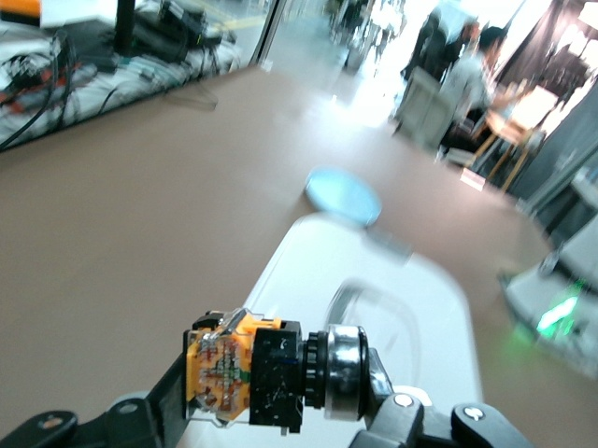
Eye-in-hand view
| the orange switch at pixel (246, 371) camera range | 13cm |
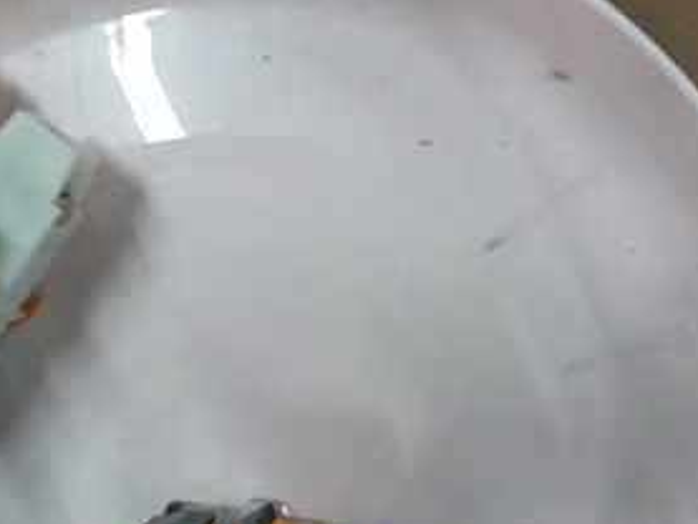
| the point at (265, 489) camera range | 15cm |
